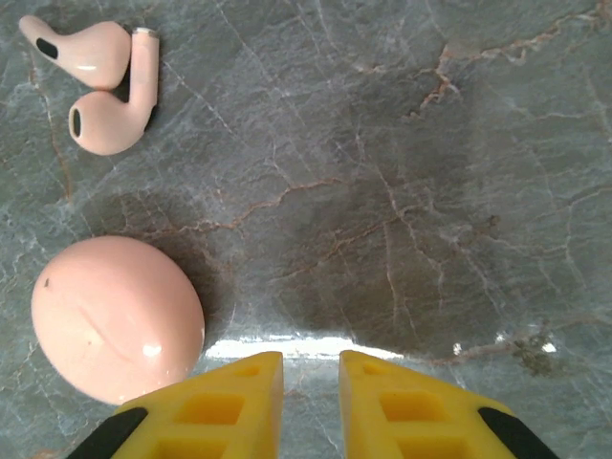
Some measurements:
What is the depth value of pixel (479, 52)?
0.078 m

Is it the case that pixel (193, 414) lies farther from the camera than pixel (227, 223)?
no

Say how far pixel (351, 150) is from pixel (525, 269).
0.050 m

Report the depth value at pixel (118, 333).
0.094 m

